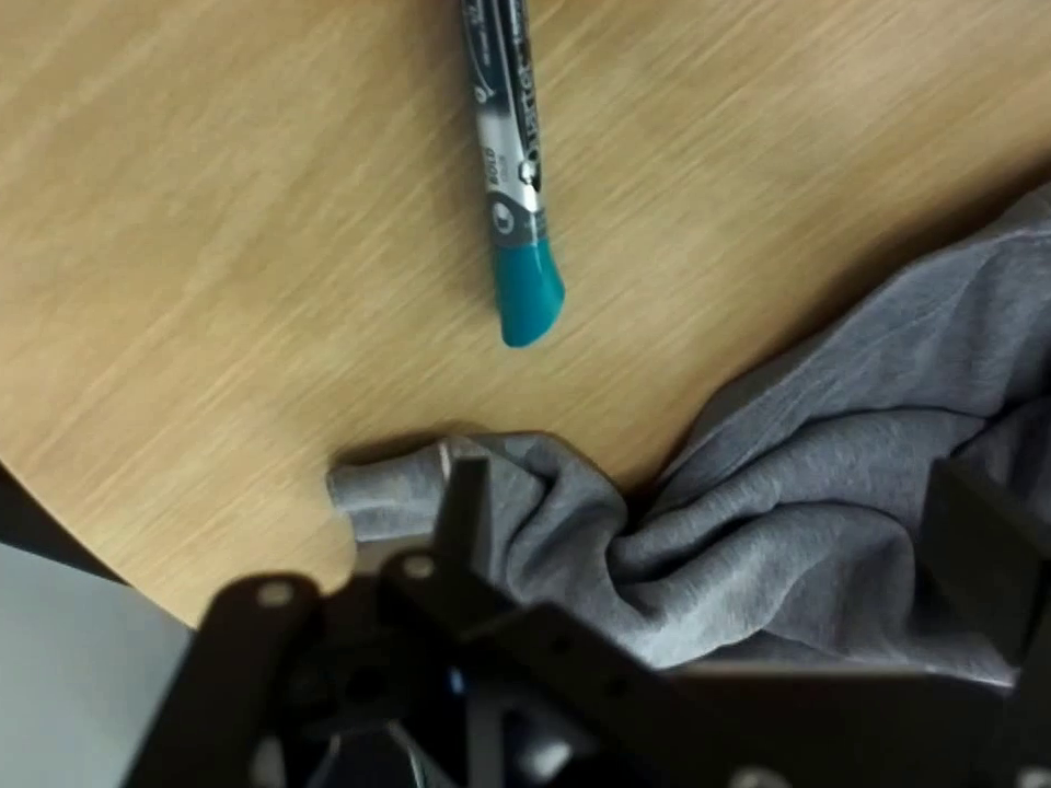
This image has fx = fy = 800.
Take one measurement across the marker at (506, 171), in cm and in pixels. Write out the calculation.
Real size ≈ 1.4 cm
Edge pixels: (485, 174), (540, 167)
Size in the image = √((540 - 485)² + (174 - 167)²) = 55 px
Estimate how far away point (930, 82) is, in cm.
23.2
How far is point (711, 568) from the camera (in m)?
0.294
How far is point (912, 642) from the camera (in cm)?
30.2
